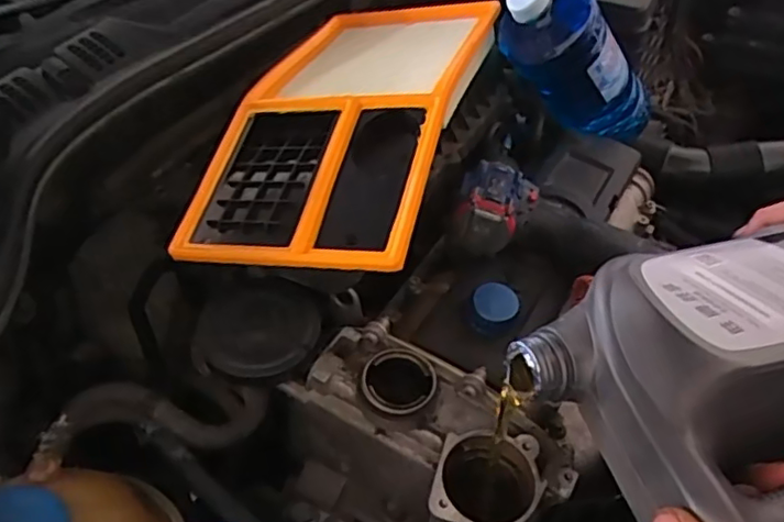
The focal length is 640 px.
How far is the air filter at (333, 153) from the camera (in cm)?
57.2
